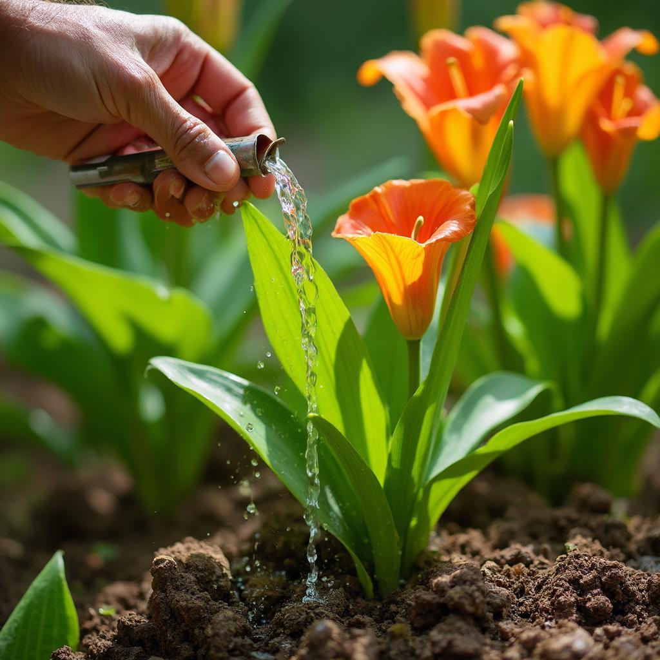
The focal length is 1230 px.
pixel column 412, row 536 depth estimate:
63.1cm
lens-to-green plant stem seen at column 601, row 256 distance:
75.0cm
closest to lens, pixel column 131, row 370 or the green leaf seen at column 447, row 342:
The green leaf seen at column 447, row 342
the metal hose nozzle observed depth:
63.4cm
